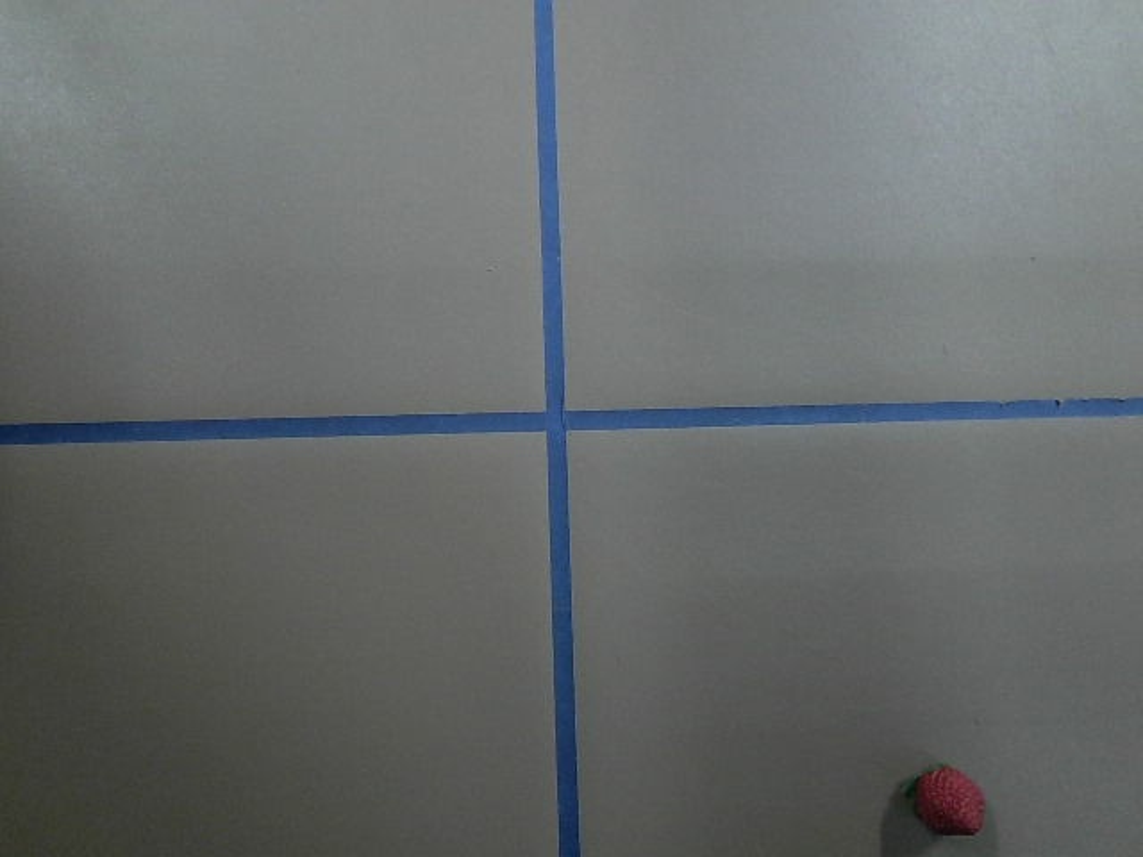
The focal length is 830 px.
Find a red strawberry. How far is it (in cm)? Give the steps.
Position in the image: (947, 798)
Opposite edges: (927, 825), (971, 781)
Apparent size = √((971 - 927)² + (825 - 781)²) = 62 px
Actual size ≈ 3.0 cm
Distance from the camera = focal length · actual size / apparent size = 830 · 3.0 / 62 = 40.2 cm
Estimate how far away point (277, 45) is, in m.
0.430
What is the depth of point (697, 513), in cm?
41.9
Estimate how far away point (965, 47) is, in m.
0.452
